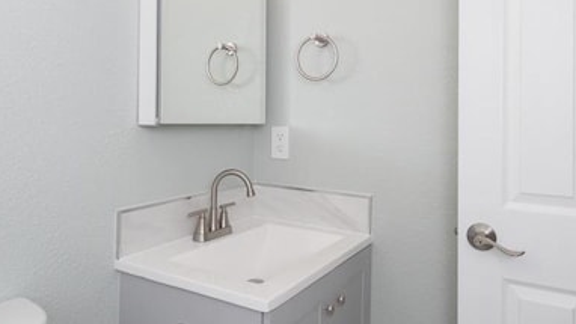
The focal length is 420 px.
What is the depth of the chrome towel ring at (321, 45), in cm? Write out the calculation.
Opposite edges: (318, 33), (318, 82)
Actual size ≈ 17.5 cm
Size in the image = 82 − 33 = 49 px
Distance = focal length × actual size / size in the image = 420 × 17.5 / 49 = 150.0 cm
